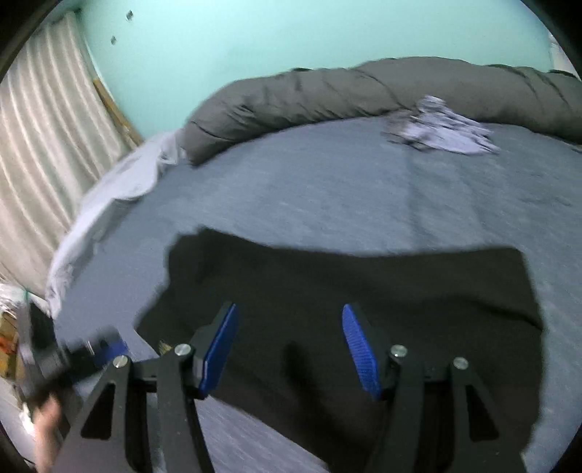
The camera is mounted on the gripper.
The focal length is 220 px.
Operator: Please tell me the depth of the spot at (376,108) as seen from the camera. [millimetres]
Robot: Approximately 502 mm.
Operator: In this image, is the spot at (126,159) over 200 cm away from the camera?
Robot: No.
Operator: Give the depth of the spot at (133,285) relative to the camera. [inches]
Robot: Approximately 15.4 in.
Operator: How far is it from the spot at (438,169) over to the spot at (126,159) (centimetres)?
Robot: Approximately 160.2 cm.
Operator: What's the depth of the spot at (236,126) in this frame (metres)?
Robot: Approximately 0.659 m.
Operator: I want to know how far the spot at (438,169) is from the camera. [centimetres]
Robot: Approximately 32.3 cm.
